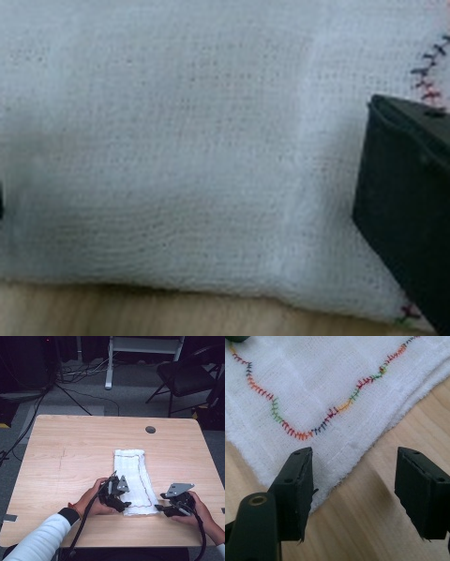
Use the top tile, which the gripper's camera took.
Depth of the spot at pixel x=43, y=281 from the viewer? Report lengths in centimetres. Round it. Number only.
10

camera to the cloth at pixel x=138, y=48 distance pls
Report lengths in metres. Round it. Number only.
0.10

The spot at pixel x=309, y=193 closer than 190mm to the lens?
Yes

